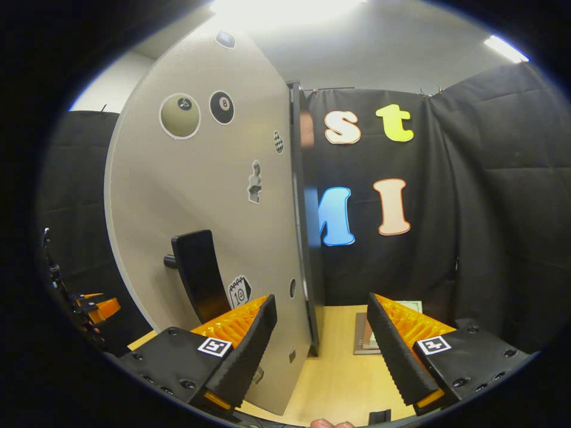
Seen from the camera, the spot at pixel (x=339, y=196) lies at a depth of 32 inches.
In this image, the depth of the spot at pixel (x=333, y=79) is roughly 37 inches.
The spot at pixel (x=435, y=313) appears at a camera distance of 24 inches.
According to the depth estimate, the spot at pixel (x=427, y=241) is 28 inches from the camera.
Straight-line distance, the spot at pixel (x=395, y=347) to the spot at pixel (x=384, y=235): 32 inches.
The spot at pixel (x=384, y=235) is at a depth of 30 inches.
